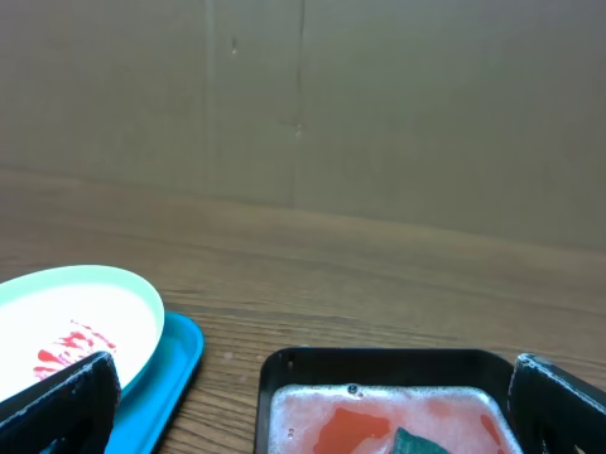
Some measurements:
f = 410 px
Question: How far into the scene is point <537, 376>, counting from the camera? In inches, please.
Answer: 3.3 inches

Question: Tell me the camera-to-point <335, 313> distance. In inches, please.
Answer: 16.3 inches

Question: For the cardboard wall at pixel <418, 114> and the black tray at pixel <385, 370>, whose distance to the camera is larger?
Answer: the cardboard wall

